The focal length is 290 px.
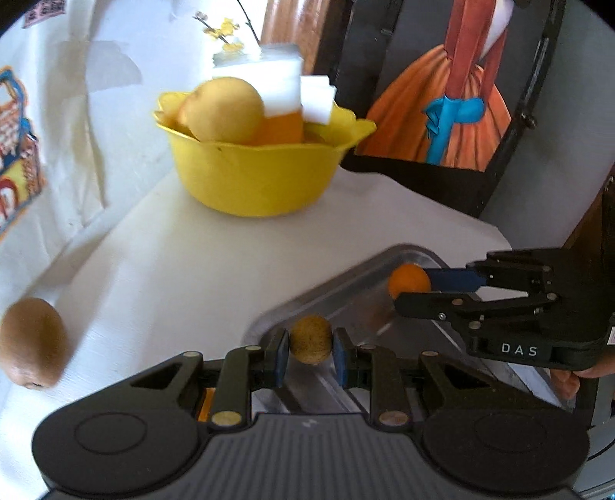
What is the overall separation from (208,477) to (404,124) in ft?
2.502

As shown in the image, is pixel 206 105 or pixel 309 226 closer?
pixel 206 105

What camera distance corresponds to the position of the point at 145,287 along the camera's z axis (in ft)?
0.663

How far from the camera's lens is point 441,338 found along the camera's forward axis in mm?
220

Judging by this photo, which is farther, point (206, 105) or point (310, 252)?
point (310, 252)

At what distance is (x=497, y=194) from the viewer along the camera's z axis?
1158 mm

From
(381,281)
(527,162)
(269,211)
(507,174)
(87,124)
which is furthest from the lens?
(507,174)

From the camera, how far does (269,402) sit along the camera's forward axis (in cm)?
16.3

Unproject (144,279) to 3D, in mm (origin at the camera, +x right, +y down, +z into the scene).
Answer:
(-136, 10, 207)

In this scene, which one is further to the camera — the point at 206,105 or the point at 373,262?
the point at 373,262

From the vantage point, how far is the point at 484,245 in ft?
1.133

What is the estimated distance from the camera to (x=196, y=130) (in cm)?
18.6

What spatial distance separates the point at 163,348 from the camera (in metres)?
0.174

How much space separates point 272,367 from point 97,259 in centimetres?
21.2

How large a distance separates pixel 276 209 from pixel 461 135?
2.439 ft

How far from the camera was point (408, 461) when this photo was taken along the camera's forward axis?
4.4 cm

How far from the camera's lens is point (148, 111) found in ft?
0.740

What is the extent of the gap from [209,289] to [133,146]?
170mm

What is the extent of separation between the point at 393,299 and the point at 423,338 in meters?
0.044

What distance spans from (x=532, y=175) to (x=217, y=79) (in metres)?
1.295

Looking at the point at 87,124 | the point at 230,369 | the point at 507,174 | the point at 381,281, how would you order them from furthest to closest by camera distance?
the point at 507,174 > the point at 381,281 > the point at 87,124 > the point at 230,369

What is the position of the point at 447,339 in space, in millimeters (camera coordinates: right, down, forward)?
(118, 61, 220)

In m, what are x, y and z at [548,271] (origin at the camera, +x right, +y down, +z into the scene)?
(0.166, 0.003, 0.146)
